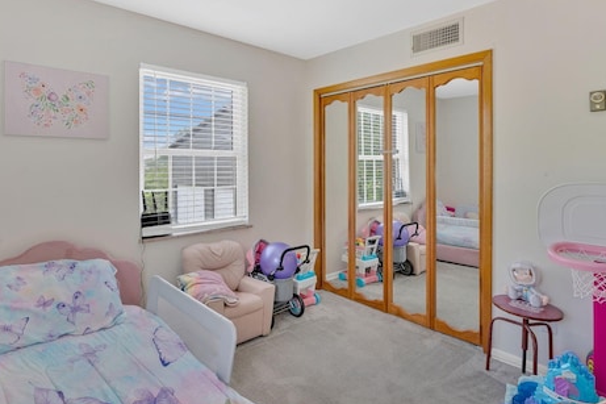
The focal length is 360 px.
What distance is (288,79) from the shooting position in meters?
3.93

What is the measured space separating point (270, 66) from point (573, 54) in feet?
8.24

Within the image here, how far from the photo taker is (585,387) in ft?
7.23

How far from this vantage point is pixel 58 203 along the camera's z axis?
7.67ft

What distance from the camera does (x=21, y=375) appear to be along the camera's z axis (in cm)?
160

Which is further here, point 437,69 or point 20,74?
point 437,69

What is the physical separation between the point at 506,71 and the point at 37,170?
3.44m

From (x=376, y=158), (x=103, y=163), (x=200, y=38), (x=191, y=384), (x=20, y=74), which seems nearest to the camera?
(x=191, y=384)

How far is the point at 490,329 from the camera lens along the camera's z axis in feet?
9.16

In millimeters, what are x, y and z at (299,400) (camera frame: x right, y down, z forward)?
(-44, 1197, 2289)

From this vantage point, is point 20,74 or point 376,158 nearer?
point 20,74

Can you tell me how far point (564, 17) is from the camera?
8.21 ft

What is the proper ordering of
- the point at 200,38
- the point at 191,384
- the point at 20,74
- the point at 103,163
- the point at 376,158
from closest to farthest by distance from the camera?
the point at 191,384
the point at 20,74
the point at 103,163
the point at 200,38
the point at 376,158

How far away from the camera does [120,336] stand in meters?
2.00

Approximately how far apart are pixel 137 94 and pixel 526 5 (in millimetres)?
2966

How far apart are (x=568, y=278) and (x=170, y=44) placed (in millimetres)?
3427

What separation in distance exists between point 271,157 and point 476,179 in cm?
191

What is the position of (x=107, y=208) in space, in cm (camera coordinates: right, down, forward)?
(-151, 5, 258)

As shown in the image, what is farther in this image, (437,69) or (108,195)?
(437,69)

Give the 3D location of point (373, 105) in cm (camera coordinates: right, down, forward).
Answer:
(70, -99, 364)

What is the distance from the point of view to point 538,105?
2649 millimetres

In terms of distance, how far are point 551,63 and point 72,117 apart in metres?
3.37

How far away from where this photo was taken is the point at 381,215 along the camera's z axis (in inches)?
145
